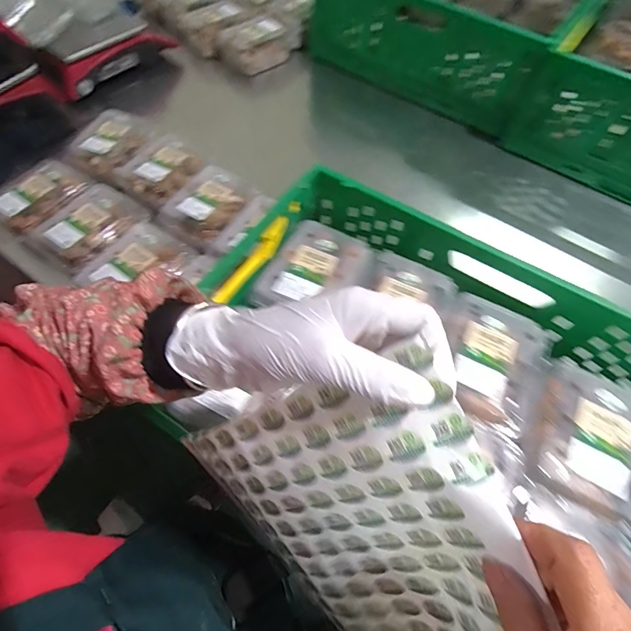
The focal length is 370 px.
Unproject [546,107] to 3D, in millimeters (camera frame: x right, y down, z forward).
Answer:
(482, -436, 778)

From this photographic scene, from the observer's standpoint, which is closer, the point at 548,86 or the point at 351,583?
the point at 351,583

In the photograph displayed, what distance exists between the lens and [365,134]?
1.119 metres

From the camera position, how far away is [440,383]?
197 mm

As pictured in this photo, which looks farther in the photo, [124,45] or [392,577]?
[124,45]

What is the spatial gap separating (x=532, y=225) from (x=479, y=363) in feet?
1.953

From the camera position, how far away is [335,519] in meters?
0.257

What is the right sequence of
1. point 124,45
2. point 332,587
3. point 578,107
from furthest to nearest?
point 124,45
point 578,107
point 332,587

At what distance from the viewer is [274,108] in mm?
1084

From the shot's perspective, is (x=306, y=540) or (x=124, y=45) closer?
(x=306, y=540)

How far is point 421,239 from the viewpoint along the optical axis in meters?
0.529

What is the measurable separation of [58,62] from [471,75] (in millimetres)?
963

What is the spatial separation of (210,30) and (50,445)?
3.727 feet

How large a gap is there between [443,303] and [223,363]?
14.71 inches

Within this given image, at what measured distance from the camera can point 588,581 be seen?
156 mm

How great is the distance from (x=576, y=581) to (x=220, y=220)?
2.141ft

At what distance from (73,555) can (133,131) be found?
2.651 ft

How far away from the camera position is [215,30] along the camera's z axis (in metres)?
1.009

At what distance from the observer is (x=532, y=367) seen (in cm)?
46.0

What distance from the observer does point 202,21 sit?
3.523 feet

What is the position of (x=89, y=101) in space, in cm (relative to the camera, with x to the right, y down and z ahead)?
(-58.0, -55.0, 95.5)

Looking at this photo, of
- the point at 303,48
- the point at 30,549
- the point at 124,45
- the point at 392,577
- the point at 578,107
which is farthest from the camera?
the point at 303,48

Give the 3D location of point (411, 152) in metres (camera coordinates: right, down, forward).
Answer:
(0.266, -0.453, 1.034)
